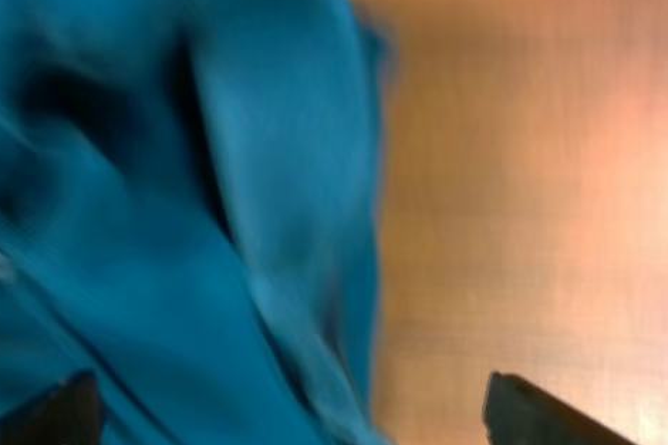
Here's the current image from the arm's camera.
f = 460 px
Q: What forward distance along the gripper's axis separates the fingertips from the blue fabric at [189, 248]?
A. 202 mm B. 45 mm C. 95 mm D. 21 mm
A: C
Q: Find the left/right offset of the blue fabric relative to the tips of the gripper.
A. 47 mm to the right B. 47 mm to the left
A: B
